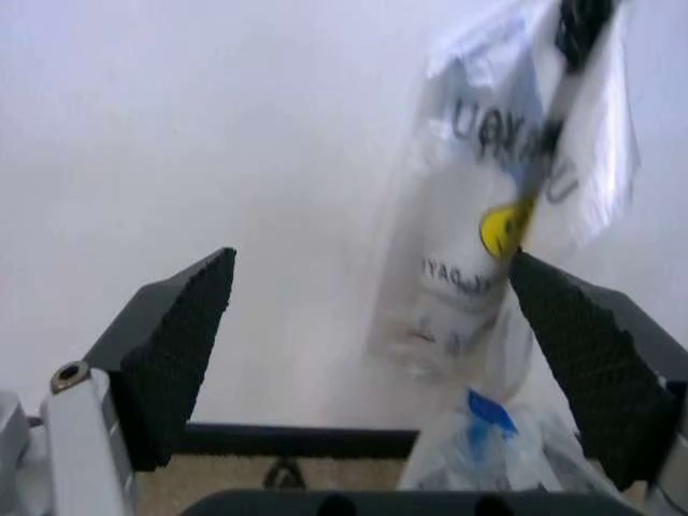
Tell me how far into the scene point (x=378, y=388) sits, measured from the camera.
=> I'd estimate 54.5 centimeters.
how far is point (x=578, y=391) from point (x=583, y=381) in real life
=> Around 0.3 centimeters, point to point.
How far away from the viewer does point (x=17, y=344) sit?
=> Around 43.7 centimeters.
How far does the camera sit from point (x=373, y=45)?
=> Looks like 34.9 centimeters.
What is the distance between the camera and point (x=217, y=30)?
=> About 32.7 centimeters from the camera.
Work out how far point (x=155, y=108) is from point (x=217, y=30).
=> Close to 8.7 centimeters.
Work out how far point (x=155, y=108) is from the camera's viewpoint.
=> About 34.8 centimeters from the camera.
